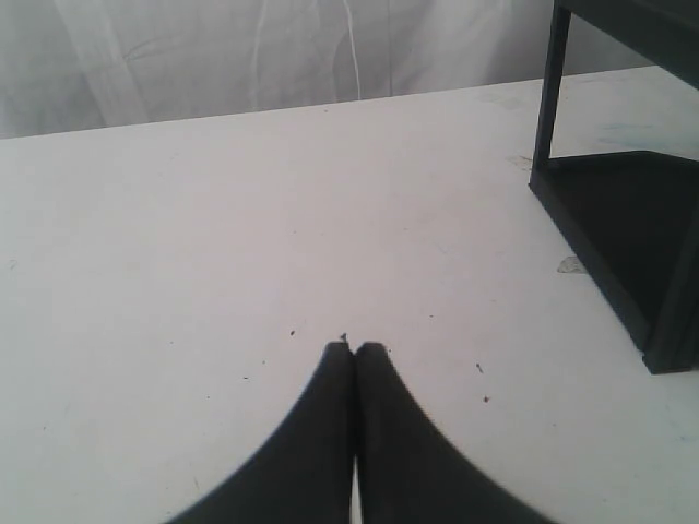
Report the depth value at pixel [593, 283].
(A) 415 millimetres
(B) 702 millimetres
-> (A) 415 millimetres
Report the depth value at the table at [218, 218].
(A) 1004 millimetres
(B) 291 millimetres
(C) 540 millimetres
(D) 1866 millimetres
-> (C) 540 millimetres
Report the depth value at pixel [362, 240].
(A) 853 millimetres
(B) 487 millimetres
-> (B) 487 millimetres
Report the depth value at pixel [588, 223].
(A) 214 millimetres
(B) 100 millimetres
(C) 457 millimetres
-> (C) 457 millimetres
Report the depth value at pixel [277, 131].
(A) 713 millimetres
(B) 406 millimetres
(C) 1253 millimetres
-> (A) 713 millimetres
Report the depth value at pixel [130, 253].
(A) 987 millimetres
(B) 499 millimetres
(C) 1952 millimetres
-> (B) 499 millimetres
